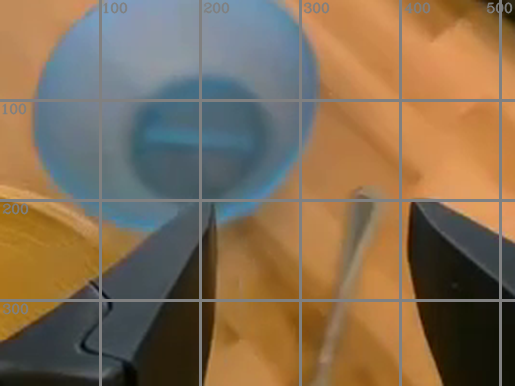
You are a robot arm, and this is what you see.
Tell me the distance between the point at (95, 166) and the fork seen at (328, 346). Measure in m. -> Going straight from the point at (95, 166) to the fork seen at (328, 346) covers 0.180 meters.
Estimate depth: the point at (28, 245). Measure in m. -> Along the camera's viewing axis, the point at (28, 245) is 0.412 meters out.
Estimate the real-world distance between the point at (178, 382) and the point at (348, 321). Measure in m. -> Going straight from the point at (178, 382) to the point at (348, 321) covers 0.302 meters.
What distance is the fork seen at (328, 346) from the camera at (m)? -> From where the picture was taken, the fork seen at (328, 346) is about 0.365 meters away.
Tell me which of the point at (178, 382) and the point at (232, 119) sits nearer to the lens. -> In the depth comparison of the point at (178, 382) and the point at (232, 119), the closer one is the point at (178, 382).
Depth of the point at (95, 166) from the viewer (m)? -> The distance between the lens and the point at (95, 166) is 0.400 meters.
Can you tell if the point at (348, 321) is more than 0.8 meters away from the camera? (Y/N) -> N
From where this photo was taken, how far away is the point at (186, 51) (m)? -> The distance between the camera and the point at (186, 51) comes out to 0.433 meters.
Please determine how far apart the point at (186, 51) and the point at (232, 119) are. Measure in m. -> As the crow flies, the point at (186, 51) to the point at (232, 119) is 0.058 meters.
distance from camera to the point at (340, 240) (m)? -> From the look of it, the point at (340, 240) is 0.387 meters from the camera.
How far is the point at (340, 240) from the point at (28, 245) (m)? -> From the point at (340, 240) to the point at (28, 245) it is 0.200 meters.
